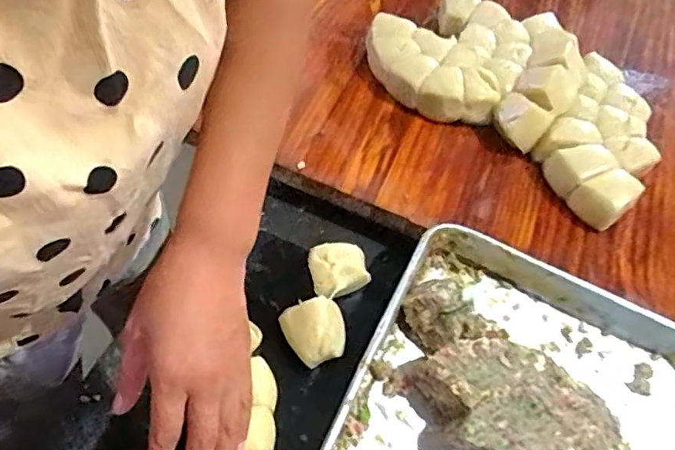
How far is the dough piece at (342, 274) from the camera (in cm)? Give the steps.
Edge pixels: (308, 271), (368, 271)
True size ≈ 6.1 cm
Size in the image = 368 − 308 = 60 px
Focal length ≈ 560 px
Distance = focal length × true size ÷ size in the image = 560 × 6.1 ÷ 60 = 56.9 cm
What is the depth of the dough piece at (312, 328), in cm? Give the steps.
Edge pixels: (301, 301), (328, 362)
True size ≈ 6.4 cm
Size in the image = √((328 − 301)² + (362 − 301)²) = 67 px
Distance = focal length × true size ÷ size in the image = 560 × 6.4 ÷ 67 = 53.5 cm
